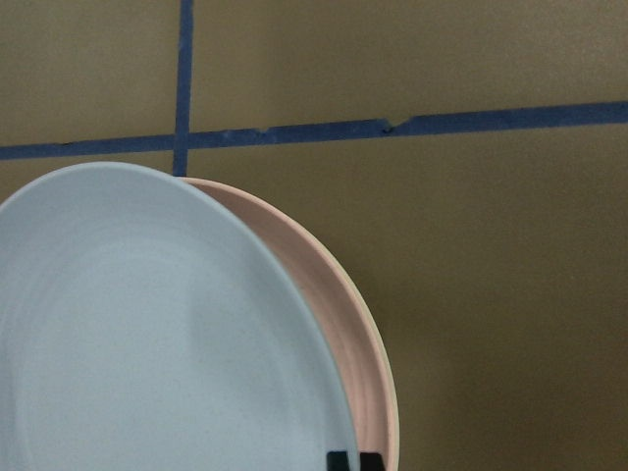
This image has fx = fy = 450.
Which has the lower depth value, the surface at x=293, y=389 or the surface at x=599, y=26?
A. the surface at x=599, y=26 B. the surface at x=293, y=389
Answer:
B
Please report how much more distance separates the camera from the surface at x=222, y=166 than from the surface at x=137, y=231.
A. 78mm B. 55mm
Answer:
A
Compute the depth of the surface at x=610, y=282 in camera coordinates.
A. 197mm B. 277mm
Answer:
A
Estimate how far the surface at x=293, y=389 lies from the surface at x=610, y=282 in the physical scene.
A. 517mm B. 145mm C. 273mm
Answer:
B
